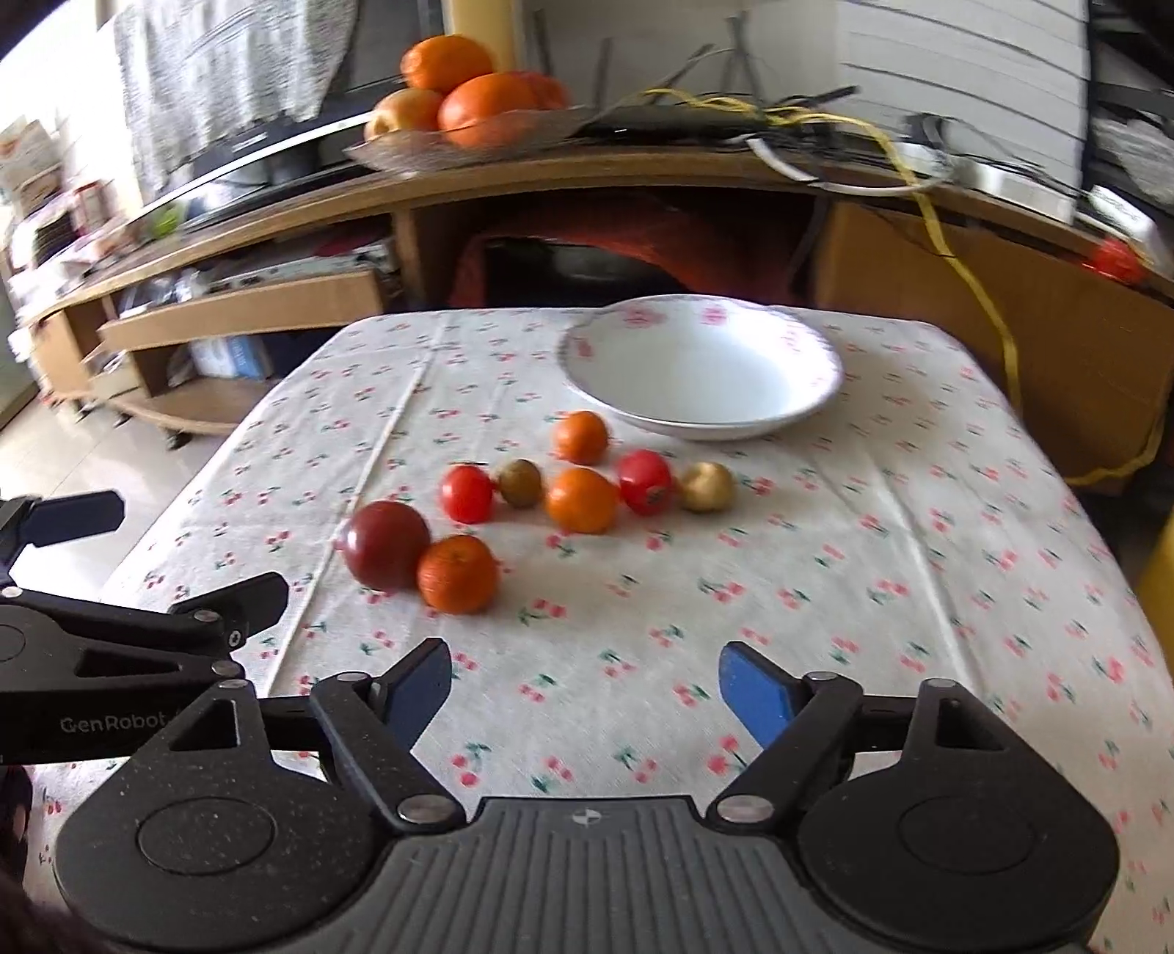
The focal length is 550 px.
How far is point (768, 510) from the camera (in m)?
0.27
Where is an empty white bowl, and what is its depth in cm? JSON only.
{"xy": [701, 368], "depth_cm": 36.0}
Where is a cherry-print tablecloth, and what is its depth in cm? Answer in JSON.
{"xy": [881, 573], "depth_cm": 22.9}
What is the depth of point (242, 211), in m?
0.57
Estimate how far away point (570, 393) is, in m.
0.35
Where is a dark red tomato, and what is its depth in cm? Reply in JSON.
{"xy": [387, 544], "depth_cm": 22.0}
